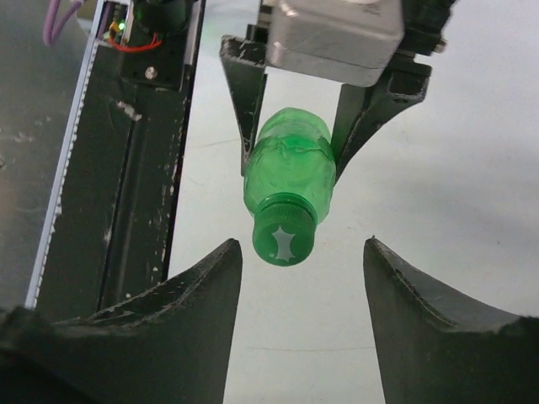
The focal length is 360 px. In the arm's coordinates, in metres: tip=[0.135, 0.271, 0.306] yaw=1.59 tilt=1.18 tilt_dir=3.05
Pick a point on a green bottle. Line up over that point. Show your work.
Green bottle: at (290, 168)
Where the gripper would land: (285, 256)
Gap right in the image ≈ 0.006 m
Gap up in the image ≈ 0.052 m
Image right, in the arm's axes = (cos(yaw), sin(yaw)) = (cos(1.59), sin(1.59)) = (-0.019, 1.000)
Image up, in the arm's axes = (-sin(yaw), cos(yaw)) = (-1.000, -0.019)
Move = gap right × image right + gap up × image up = 0.006 × (-0.019, 1.000) + 0.052 × (-1.000, -0.019) = (-0.052, 0.005) m
Target = tip + move = (0.135, 0.271) + (-0.052, 0.005) = (0.083, 0.276) m
Length of the move = √((-0.052)² + 0.005²) = 0.052 m
Lined up already (within 0.02 m)? 0.052 ≥ 0.02, so no
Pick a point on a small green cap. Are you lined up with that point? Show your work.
Small green cap: at (285, 226)
Where the gripper would land: (285, 256)
Gap right in the image ≈ -0.001 m
Gap up in the image ≈ 0.015 m
Image right, in the arm's axes = (cos(yaw), sin(yaw)) = (cos(1.59), sin(1.59)) = (-0.019, 1.000)
Image up, in the arm's axes = (-sin(yaw), cos(yaw)) = (-1.000, -0.019)
Move = gap right × image right + gap up × image up = -0.001 × (-0.019, 1.000) + 0.015 × (-1.000, -0.019) = (-0.015, -0.001) m
Target = tip + move = (0.135, 0.271) + (-0.015, -0.001) = (0.120, 0.270) m
Length of the move = √((-0.015)² + (-0.001)²) = 0.015 m
Lined up (within 0.02 m)? 0.015 < 0.02, so yes
